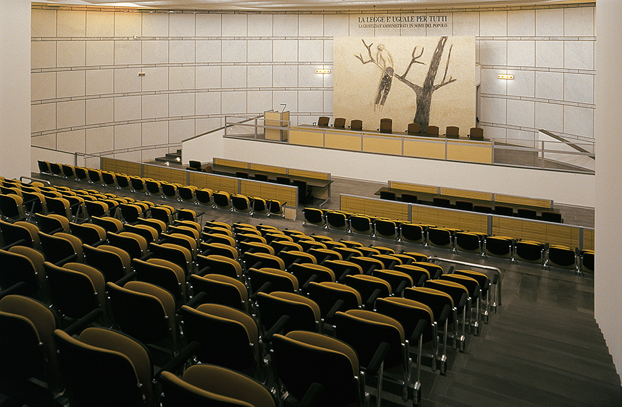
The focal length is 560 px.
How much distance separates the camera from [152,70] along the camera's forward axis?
1991 cm

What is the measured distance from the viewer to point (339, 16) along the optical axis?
69.8 feet

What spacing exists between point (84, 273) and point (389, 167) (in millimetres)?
13071

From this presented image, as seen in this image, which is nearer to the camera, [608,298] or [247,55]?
[608,298]

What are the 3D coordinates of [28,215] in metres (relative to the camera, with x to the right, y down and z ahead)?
(-4.34, 0.18, 8.63)

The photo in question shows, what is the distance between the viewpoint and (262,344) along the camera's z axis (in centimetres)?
401

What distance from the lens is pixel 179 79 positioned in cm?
2056

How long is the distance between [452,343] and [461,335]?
377mm

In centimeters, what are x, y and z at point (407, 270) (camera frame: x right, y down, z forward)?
(108, 74, 627)

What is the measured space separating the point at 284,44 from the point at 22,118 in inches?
446

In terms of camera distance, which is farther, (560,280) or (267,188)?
(267,188)

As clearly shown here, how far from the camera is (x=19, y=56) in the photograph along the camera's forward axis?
474 inches

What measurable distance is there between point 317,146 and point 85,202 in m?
9.61

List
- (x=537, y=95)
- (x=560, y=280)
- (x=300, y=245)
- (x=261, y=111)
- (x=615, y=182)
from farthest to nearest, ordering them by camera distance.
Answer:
1. (x=261, y=111)
2. (x=537, y=95)
3. (x=560, y=280)
4. (x=300, y=245)
5. (x=615, y=182)

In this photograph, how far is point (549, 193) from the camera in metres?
14.5

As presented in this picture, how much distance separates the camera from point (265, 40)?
21.3m

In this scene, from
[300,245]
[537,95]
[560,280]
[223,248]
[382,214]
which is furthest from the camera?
[537,95]

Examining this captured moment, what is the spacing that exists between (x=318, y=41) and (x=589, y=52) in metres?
9.43

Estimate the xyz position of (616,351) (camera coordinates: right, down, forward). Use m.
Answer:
(2.61, 1.27, 4.82)

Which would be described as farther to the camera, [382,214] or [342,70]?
[342,70]

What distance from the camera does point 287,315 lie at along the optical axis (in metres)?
4.05

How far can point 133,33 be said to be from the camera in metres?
19.3

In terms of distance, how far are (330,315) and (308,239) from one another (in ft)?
13.5
